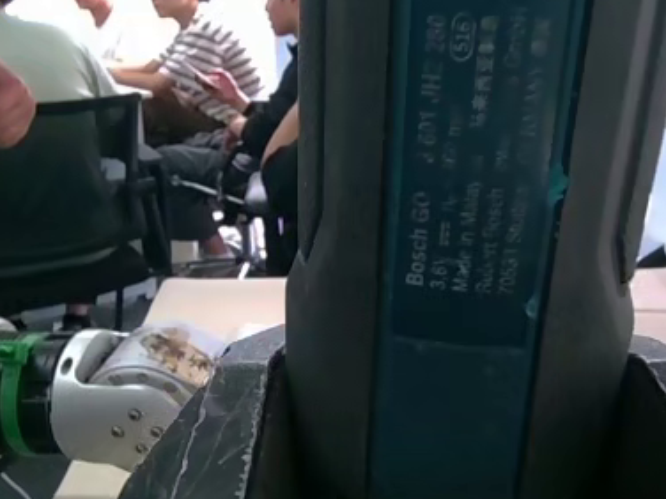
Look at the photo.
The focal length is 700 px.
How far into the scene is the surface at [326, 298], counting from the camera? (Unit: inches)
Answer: ~2.6 inches
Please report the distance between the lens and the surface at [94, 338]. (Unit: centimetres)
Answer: ~34.3 centimetres
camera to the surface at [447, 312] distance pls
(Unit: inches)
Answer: ~2.5 inches
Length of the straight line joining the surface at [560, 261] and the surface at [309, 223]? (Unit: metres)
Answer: ~0.024 metres
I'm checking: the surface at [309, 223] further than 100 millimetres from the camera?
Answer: no
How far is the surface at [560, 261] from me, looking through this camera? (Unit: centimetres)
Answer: ~6.1 centimetres
